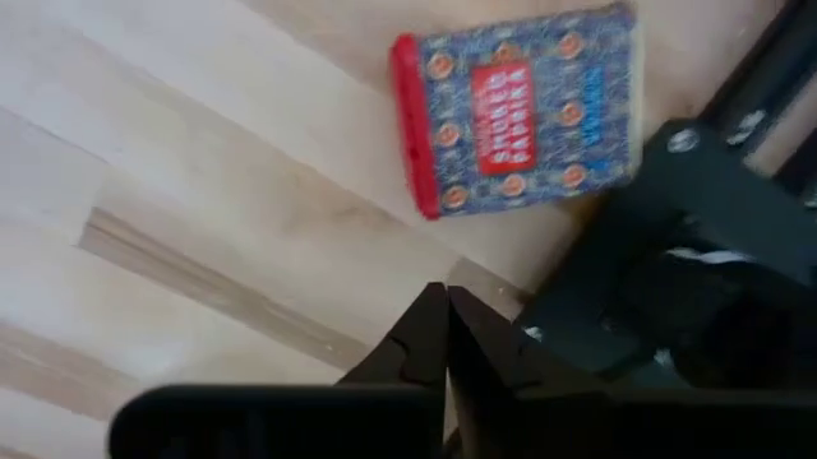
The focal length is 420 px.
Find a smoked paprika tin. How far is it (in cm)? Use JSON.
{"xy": [517, 91], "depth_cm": 14.2}
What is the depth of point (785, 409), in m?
0.035
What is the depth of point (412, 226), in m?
0.202
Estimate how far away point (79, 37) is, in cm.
16.6
